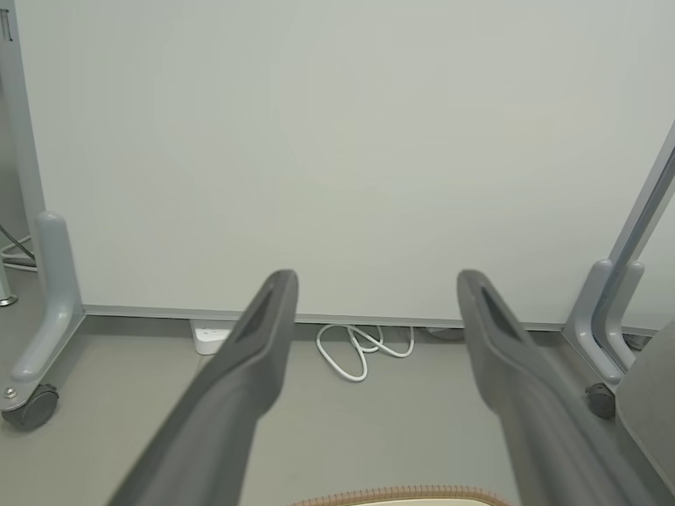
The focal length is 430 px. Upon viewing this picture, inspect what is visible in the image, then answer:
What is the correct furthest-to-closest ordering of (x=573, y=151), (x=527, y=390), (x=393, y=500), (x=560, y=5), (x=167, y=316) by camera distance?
(x=167, y=316)
(x=573, y=151)
(x=560, y=5)
(x=393, y=500)
(x=527, y=390)

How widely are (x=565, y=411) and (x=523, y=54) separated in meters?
0.649

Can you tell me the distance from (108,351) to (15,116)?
388 mm

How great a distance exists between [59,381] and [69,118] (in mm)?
399

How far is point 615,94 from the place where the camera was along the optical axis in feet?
2.014

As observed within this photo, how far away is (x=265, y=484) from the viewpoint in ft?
1.930

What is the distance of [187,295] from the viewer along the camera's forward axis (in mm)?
754

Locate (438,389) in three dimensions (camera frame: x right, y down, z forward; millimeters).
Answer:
(184, 249, 765)

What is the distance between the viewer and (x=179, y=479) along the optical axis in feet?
0.201

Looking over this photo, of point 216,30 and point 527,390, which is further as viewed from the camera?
point 216,30

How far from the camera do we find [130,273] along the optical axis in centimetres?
72.7

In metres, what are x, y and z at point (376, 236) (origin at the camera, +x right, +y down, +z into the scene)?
(0.066, -0.028, 0.716)

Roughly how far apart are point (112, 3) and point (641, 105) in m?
0.760

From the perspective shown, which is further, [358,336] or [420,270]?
[358,336]

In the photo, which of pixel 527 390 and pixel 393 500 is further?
pixel 393 500

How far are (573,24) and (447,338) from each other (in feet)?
1.998

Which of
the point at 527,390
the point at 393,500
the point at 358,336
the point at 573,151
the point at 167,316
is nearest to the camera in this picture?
the point at 527,390

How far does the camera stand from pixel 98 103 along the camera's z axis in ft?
1.952

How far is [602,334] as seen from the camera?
2.766ft

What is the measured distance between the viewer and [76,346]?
2.535 ft

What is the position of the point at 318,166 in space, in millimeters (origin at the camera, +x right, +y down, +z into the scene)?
(-27, -130, 651)

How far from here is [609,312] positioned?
827 millimetres

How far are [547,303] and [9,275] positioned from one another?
1088 mm
